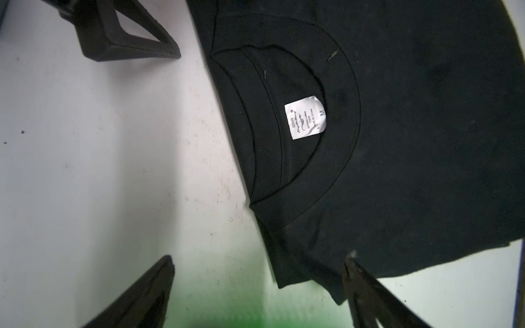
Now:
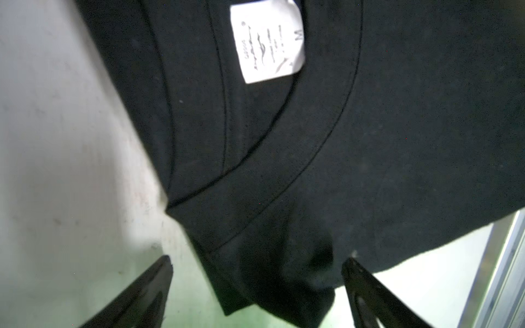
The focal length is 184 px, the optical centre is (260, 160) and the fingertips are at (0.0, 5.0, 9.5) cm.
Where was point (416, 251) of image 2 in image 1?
[432, 259]
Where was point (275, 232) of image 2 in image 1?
[311, 226]
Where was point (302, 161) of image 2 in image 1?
[328, 183]
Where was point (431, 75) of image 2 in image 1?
[416, 128]
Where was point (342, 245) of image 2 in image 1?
[361, 244]
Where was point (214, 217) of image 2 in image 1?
[274, 211]
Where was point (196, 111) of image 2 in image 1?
[267, 154]
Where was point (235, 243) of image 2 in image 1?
[287, 229]
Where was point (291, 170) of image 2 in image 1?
[321, 188]
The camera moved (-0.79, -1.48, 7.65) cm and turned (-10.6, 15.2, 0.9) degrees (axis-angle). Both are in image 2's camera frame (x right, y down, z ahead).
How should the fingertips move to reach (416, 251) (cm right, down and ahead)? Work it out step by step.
Same point in image 1: (432, 259)
Lens distortion: small
With the camera's turn undone = (432, 259) rotated by (10.6, -15.2, -0.9) degrees = (351, 205)
Disparity in x = 351 − 416 = -65 px
Pixels from centre = 351 − 260 = 91 px
Depth = (focal length × move right − pixels from centre × move ahead) ÷ disparity = (184 × (-0.79) − 91 × 7.65) ÷ (-65) = (-145.36 − 696.15) ÷ (-65) = -841.51 ÷ (-65) = 12.9 cm
Right of the camera ≈ 11.0 cm
Down from the camera ≈ 6.0 cm
From the fingertips = (right, down, depth) − fingertips = (11.0, 6.0, 12.9) − (0.0, 5.0, 9.5) = (11.0, 1.0, 3.4) cm
Between the fingers? no
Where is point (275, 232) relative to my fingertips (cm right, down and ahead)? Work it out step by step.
Same point in image 1: (311, 226)
Lens distortion: small
With the camera's turn undone = (311, 226) rotated by (10.6, -15.2, -0.9) degrees = (260, 187)
Disparity in y = 187 − 232 = -45 px
Pixels from centre = 187 − 160 = 27 px
Depth = (focal length × move down − pixels from centre × move ahead) ÷ disparity = (184 × (-1.48) − 27 × 7.65) ÷ (-45) = (-272.32 − 206.55) ÷ (-45) = -478.87 ÷ (-45) = 10.6 cm
Right of the camera ≈ 0.9 cm
Down from the camera ≈ 3.8 cm
From the fingertips = (right, down, depth) − fingertips = (0.9, 3.8, 10.6) − (0.0, 5.0, 9.5) = (0.9, -1.2, 1.1) cm
Between the fingers? maybe
